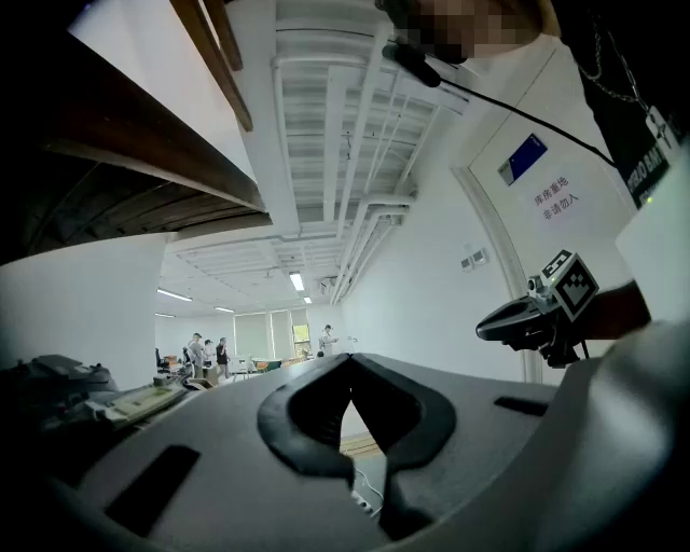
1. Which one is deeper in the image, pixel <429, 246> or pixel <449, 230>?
pixel <429, 246>
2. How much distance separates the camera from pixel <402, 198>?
139.2 centimetres
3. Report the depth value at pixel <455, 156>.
87.8 centimetres
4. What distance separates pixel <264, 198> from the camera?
123.9 centimetres
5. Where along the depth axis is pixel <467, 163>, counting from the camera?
80.2 centimetres
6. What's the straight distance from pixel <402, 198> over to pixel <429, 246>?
50.5 centimetres
